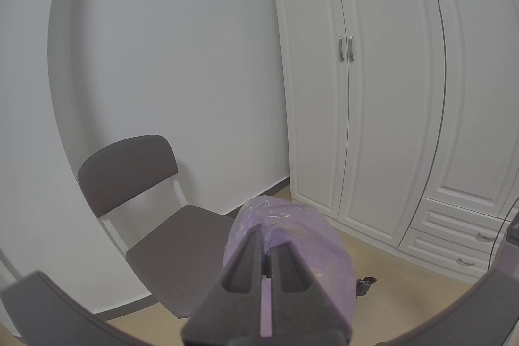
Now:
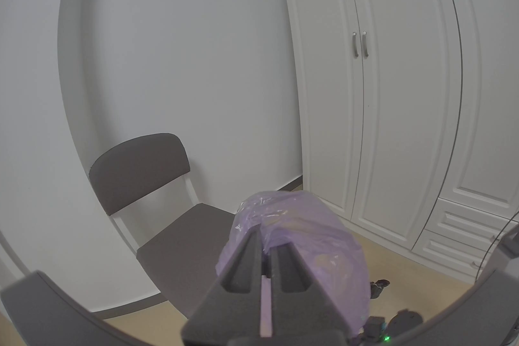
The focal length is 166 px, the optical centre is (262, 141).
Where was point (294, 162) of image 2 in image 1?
[281, 164]
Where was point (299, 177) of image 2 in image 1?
[287, 179]
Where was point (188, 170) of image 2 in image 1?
[176, 171]
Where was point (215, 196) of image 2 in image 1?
[203, 198]
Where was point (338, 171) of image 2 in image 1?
[324, 171]
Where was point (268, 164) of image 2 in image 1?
[256, 165]
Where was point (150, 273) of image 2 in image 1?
[140, 275]
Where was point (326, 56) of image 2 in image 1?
[313, 60]
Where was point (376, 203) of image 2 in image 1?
[362, 203]
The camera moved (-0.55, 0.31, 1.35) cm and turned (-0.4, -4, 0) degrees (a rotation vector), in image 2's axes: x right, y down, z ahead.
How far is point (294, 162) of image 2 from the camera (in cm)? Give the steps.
In image 1: (281, 164)
Lens distortion: small
Without the rotation = (281, 164) rotated by (0.4, 4, 0) degrees = (293, 163)
Parallax in x = 293 − 294 = -1 px, too small to triangulate
Depth by eye ≈ 139.5 cm
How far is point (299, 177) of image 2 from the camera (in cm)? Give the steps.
In image 1: (287, 179)
Lens distortion: small
Without the rotation = (287, 179) rotated by (0.4, 4, 0) degrees = (299, 178)
Parallax in y = 178 − 177 = 1 px, too small to triangulate
Depth by eye ≈ 147.4 cm
